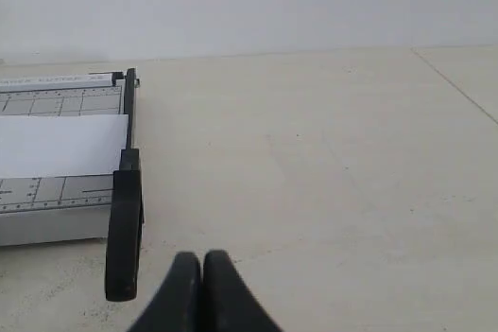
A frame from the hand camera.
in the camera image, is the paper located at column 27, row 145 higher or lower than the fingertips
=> Higher.
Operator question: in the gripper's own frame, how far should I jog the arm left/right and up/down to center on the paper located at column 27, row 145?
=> 15.7cm to the left and 6.5cm down.
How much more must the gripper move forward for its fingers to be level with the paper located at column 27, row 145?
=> 30.6cm.
